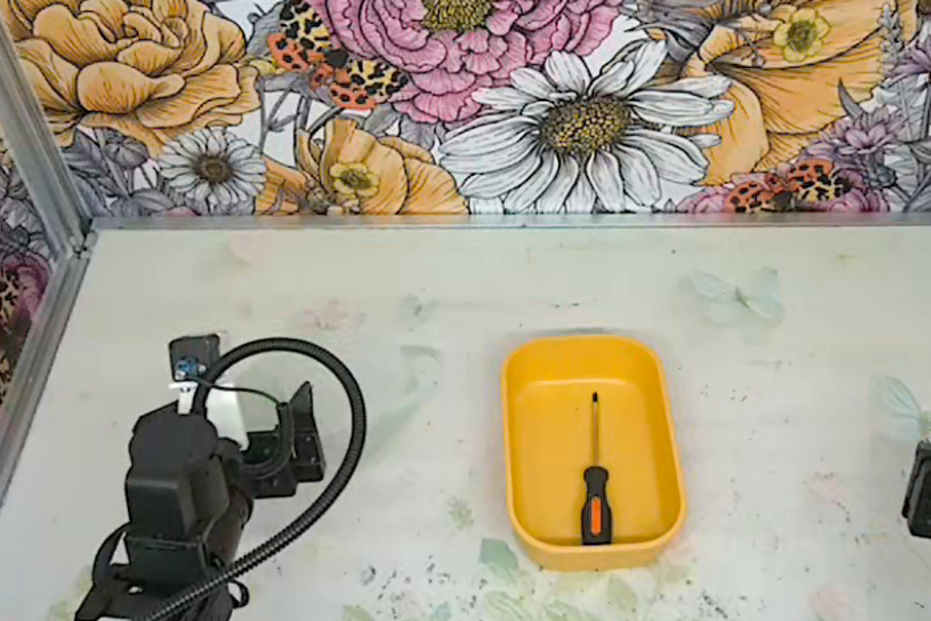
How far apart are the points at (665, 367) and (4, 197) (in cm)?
75.7
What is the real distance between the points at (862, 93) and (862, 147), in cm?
8.3
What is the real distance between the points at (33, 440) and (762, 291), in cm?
81.5
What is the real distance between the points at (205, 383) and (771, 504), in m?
0.573
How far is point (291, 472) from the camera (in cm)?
79.1
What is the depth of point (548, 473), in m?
1.005
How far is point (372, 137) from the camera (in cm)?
118.2
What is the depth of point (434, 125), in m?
1.176
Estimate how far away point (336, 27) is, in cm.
107.1
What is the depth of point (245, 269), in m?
1.199
